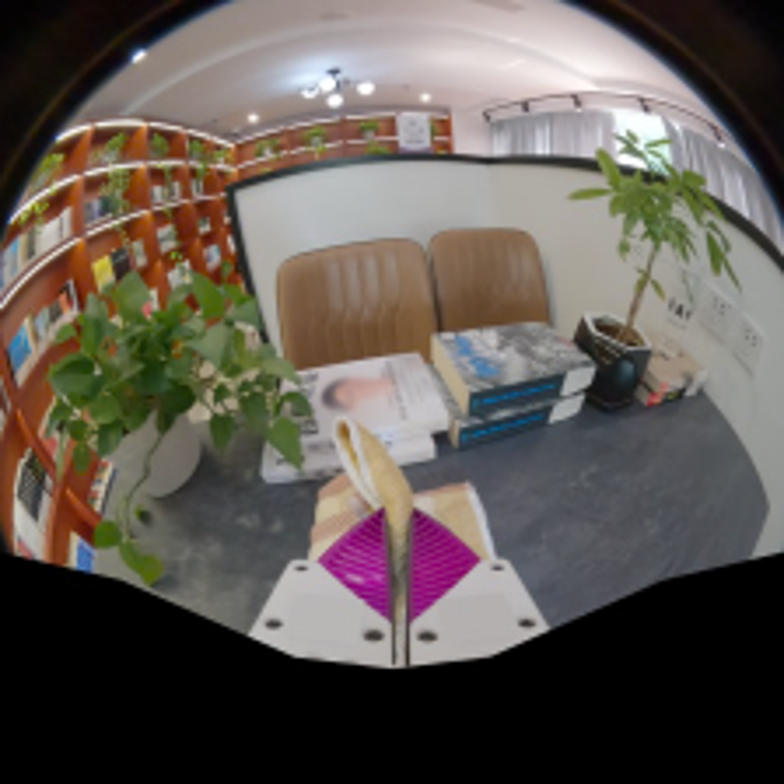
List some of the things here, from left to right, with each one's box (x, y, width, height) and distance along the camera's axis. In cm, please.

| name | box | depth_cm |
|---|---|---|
| white book | [259, 434, 179, 49] | 35.5 |
| brown leather chair | [276, 238, 162, 130] | 78.7 |
| white book | [298, 354, 150, 90] | 39.9 |
| green leafy potted plant | [301, 126, 25, 35] | 309.5 |
| brown leather chair | [430, 228, 120, 104] | 91.4 |
| small book | [430, 322, 165, 94] | 36.9 |

